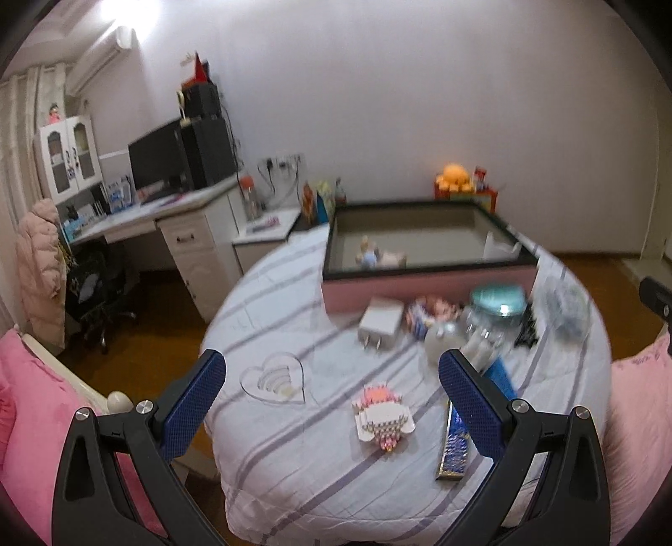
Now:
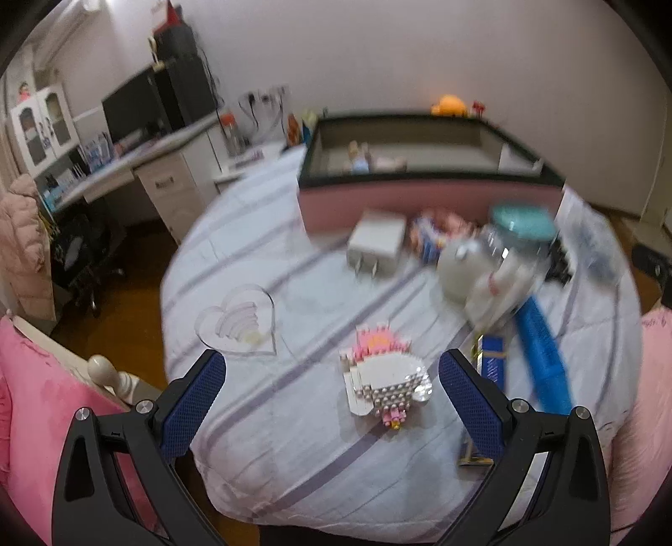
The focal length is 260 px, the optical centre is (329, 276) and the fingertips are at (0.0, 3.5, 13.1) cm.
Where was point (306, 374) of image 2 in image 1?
[327, 416]
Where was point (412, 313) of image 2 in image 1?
[404, 376]
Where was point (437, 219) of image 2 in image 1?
[428, 304]
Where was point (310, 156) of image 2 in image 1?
[329, 249]
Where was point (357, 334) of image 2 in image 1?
[364, 390]
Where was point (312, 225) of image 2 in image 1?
[331, 308]
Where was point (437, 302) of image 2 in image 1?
[423, 368]
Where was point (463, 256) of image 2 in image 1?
[442, 335]
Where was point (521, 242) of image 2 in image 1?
[494, 317]
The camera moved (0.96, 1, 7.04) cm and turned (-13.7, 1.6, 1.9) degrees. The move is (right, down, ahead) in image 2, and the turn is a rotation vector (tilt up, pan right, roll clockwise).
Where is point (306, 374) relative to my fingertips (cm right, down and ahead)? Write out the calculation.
In image 1: (327, 416)
Lens distortion: too large to triangulate
Depth by eye: about 14.7 cm
Right of the camera: about -1.4 cm
Down from the camera: about 5.8 cm
From the fingertips = (right, down, depth) - fingertips = (-1.4, 5.8, 14.7) - (0.0, 3.5, 13.1) = (-1.4, 2.3, 1.6) cm
If I closed now, would that point be between the fingertips? no
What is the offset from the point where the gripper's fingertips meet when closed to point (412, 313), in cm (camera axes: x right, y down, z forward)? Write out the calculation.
In image 1: (404, 376)
Lens distortion: too large to triangulate
Depth by eye: about 16.5 cm
Right of the camera: about 5.5 cm
Down from the camera: about 2.5 cm
From the fingertips = (right, down, depth) - fingertips = (5.5, 2.5, 16.5) - (0.0, 3.5, 13.1) = (5.5, -1.0, 3.4) cm
If I closed now, would that point be between the fingertips? no
